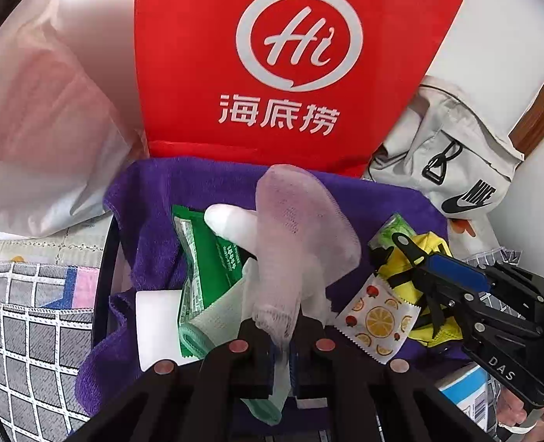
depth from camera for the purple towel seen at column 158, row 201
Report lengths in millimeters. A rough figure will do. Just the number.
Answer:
187
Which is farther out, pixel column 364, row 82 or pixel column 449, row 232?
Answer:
pixel column 449, row 232
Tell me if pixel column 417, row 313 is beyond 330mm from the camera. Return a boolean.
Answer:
false
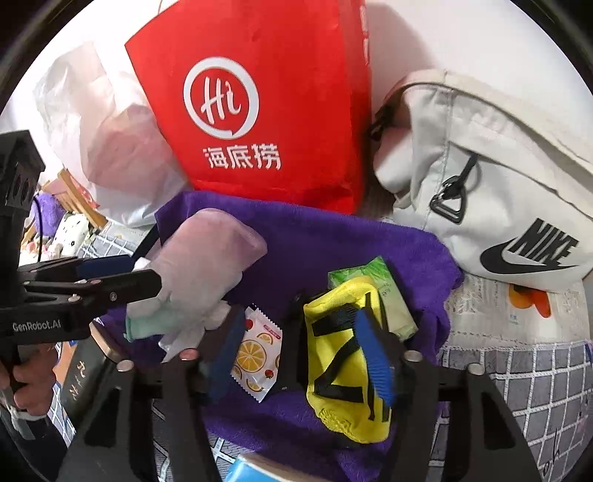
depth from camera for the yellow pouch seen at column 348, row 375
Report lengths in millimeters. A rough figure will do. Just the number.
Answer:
127
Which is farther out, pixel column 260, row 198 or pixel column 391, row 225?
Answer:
pixel column 260, row 198
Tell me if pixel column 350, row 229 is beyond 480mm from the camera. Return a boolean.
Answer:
false
